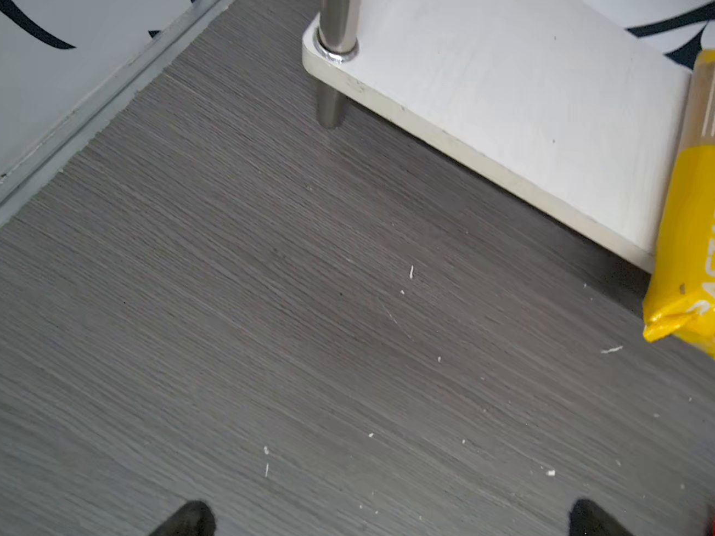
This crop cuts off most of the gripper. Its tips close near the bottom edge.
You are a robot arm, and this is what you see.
[request] The yellow pasta package at <710, 302>: still ahead of the fingertips after they advance 86 mm in the direction they face? (Y/N)
[reply] Y
[request] Could you tell me how far to the left or right the yellow pasta package at <710, 302> is from the fingers in millimeters?
[reply] 205 mm to the right
